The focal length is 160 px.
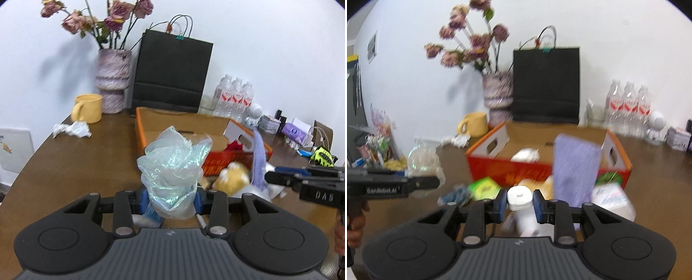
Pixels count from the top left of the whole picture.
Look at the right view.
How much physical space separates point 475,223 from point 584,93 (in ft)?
2.186

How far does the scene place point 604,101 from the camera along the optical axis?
576 mm

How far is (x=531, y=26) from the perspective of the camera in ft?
1.713

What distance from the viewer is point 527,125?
498mm

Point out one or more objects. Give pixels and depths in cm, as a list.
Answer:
- open red-and-orange cardboard box [614,142]: 35.7 cm

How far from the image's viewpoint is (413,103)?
99.3 cm

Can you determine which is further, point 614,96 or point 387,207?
point 614,96

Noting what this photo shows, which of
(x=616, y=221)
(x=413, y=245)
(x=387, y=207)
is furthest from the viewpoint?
(x=387, y=207)

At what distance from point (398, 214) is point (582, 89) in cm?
74.0

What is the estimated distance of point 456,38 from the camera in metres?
0.644

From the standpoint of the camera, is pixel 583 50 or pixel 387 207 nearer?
pixel 387 207

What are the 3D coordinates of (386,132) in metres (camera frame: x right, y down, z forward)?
(-1.444, -0.244, 1.267)

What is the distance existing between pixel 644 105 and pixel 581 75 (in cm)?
28.8

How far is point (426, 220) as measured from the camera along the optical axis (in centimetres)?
6.9

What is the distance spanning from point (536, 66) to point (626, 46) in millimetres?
394

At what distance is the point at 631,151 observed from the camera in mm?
445

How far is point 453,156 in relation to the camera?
47.7 centimetres

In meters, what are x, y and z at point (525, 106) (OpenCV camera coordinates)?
(0.023, -0.188, 0.596)
